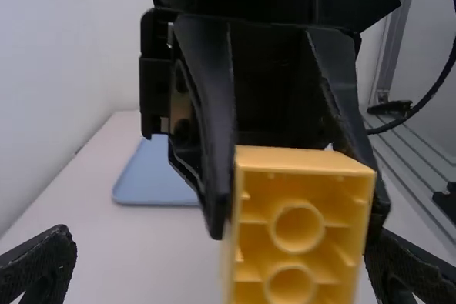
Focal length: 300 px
For alignment with the yellow wheeled block, how should the TCP move sideways and vertically in the tool frame, in mm? Just the number. Count right and up as positive. Answer: (18, 20)
